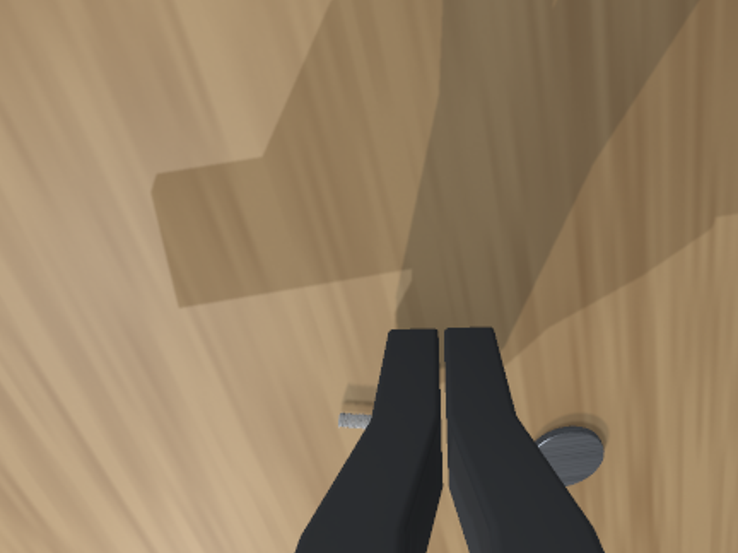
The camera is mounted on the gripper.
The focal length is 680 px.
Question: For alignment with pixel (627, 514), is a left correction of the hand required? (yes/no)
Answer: no

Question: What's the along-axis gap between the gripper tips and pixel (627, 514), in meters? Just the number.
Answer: 0.007

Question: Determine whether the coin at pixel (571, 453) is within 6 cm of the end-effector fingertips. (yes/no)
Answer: yes

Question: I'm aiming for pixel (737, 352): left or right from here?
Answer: right

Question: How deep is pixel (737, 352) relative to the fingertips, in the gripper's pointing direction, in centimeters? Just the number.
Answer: 1.2

